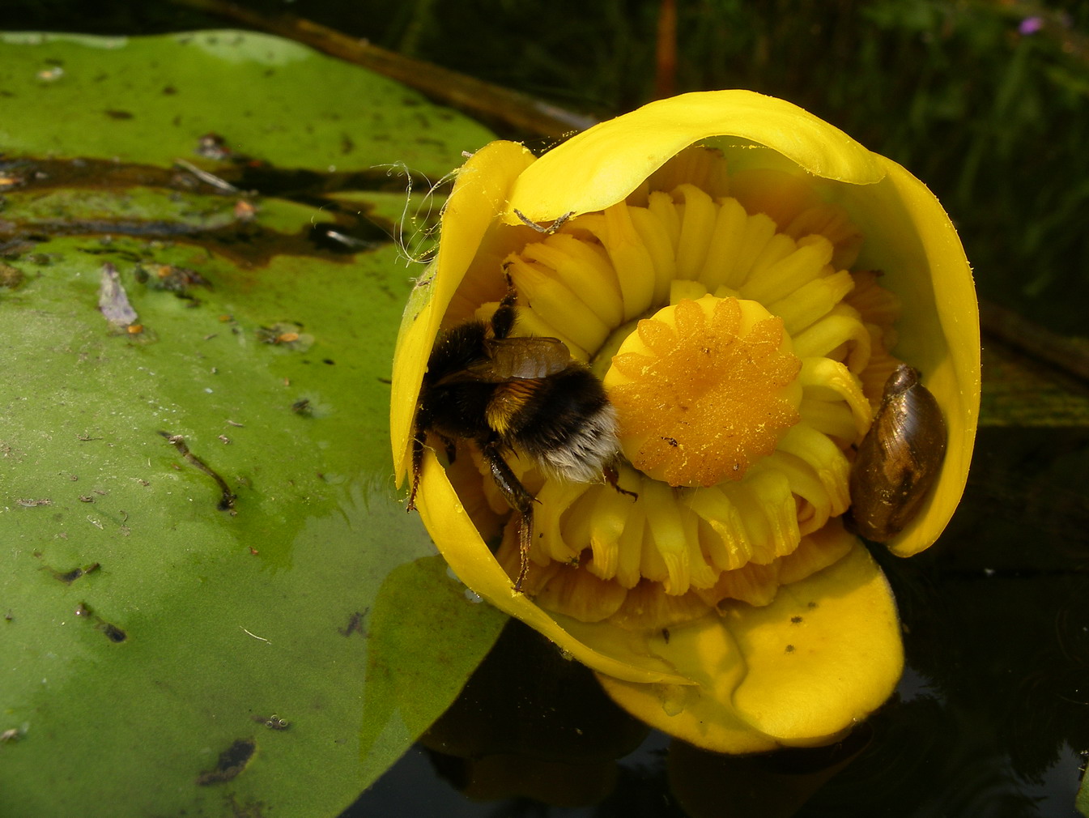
Depth to the yellow petal @ 927,321, please. Round it. Tell me briefly.
=> From the lens, the yellow petal @ 927,321 is about 10 cm away.
Say the depth of the yellow water lily flower. Round it. Tell me briefly.
=> The camera is separated from the yellow water lily flower by 9 cm.
What's the distance from my viewpoint to pixel 72,625? Round it. Tell me briefly.
=> From the viewpoint of this photo, pixel 72,625 is 9 cm away.
From the camera, how far is the snail shell @ 896,457? Round it. Tell me briefly.
=> In this image, the depth of the snail shell @ 896,457 is roughly 9 cm.
Straight-line distance, pixel 72,625 to the yellow water lily flower @ 707,406? Round it. Tell me briefly.
=> The distance of pixel 72,625 from the yellow water lily flower @ 707,406 is about 4 cm.
